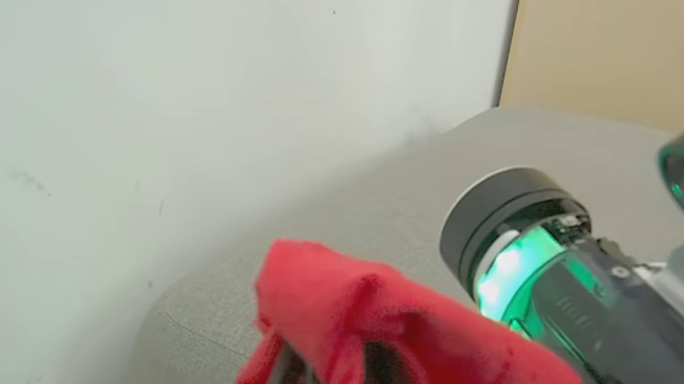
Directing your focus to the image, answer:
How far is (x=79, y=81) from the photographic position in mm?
614

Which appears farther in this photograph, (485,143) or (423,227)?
(485,143)

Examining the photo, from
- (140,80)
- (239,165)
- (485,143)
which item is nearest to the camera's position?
(140,80)

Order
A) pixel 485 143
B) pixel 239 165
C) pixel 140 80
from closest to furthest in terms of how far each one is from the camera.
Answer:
pixel 140 80
pixel 239 165
pixel 485 143

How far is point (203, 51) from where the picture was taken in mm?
756

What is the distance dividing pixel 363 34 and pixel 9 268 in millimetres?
711

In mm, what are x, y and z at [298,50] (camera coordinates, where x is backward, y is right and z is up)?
(-931, -65, 210)

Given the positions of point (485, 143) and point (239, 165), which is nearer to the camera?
point (239, 165)

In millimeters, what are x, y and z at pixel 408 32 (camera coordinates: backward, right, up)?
(-1224, 128, 308)

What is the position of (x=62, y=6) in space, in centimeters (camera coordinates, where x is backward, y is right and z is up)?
(-58.5, -26.6, 17.6)

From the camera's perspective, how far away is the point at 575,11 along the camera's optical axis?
1325 millimetres

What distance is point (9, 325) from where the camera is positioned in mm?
589

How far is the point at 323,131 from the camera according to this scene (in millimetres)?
1037

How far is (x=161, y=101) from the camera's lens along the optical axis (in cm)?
71.5

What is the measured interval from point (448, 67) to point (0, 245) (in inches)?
43.69

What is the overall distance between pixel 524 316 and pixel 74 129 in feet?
1.859

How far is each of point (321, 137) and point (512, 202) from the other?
2.857 feet

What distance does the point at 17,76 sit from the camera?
0.556m

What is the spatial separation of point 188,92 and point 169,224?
0.168 m

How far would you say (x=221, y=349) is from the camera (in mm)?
538

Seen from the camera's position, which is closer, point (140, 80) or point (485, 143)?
point (140, 80)

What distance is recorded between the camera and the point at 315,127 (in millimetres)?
1015

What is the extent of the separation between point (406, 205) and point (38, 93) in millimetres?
430
